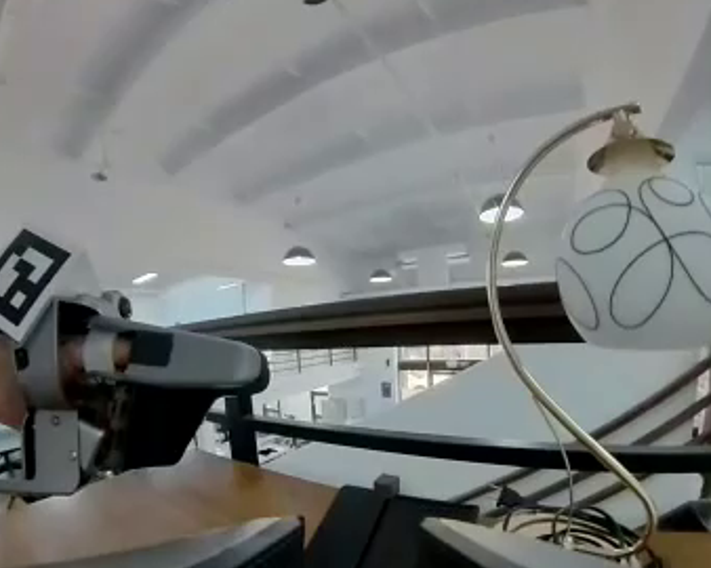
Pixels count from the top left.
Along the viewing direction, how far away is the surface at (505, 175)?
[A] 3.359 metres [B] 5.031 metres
B

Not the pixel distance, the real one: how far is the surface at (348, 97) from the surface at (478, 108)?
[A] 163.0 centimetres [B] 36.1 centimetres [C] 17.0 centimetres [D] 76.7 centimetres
A

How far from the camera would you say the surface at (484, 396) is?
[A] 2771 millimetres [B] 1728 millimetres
B

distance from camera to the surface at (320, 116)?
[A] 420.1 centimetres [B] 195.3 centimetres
A

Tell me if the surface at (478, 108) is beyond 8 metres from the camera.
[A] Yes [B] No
B

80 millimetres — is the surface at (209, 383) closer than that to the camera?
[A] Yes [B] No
B

